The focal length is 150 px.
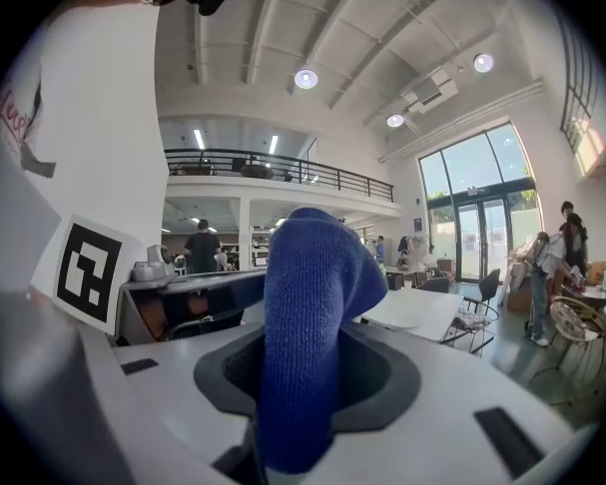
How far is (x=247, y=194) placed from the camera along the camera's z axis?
3.32 meters

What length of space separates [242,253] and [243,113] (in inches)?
159.47

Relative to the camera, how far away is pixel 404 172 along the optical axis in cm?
470.1

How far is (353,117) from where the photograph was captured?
449.3 centimetres

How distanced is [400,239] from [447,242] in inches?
65.81

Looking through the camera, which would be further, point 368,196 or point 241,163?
point 368,196

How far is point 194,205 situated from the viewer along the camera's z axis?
4.09 m

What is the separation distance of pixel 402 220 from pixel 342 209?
2520 millimetres

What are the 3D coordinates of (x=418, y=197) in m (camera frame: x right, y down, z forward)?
(3.949, -1.588, 4.282)

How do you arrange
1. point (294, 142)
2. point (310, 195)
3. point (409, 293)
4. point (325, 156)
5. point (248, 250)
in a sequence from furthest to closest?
1. point (294, 142)
2. point (325, 156)
3. point (310, 195)
4. point (248, 250)
5. point (409, 293)

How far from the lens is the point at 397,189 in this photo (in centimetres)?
505.1

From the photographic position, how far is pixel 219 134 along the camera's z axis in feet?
16.10

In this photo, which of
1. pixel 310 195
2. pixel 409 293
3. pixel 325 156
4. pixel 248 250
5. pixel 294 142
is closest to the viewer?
pixel 409 293

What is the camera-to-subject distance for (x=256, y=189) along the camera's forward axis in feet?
11.16

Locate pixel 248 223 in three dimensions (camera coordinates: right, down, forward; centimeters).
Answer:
(-125.7, -44.9, 333.7)

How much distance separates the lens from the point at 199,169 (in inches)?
124.73

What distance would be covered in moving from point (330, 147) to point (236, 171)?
3235 mm

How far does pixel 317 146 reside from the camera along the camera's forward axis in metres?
4.55

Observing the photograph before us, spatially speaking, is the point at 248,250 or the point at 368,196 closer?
the point at 248,250

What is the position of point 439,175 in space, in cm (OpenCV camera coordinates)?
(445.9, -225.7, 366.0)

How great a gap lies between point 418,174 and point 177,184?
708.0cm

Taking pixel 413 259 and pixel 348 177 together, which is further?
pixel 348 177

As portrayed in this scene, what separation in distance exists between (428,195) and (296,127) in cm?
491.9
